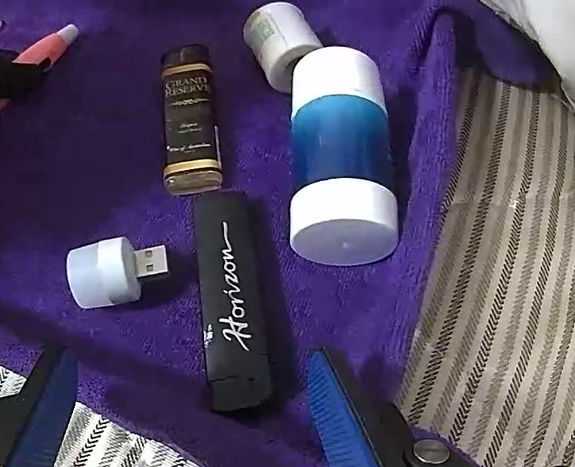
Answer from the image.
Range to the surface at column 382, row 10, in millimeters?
204 mm

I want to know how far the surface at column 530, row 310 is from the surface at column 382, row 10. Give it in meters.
0.141 m

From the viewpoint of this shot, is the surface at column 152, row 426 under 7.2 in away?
yes

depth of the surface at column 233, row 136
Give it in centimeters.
20.2 cm

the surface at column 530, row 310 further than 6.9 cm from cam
yes

